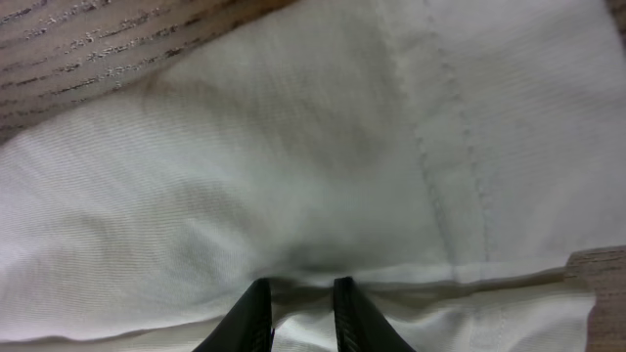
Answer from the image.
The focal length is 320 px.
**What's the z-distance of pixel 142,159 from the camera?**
Depth: 3 in.

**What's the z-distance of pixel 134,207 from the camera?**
Depth: 3 in.

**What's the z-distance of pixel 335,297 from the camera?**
Depth: 3 in.

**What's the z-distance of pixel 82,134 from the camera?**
Depth: 3 in.

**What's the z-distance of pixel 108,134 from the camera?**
Depth: 3 in.

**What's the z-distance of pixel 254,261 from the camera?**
Depth: 3 in.

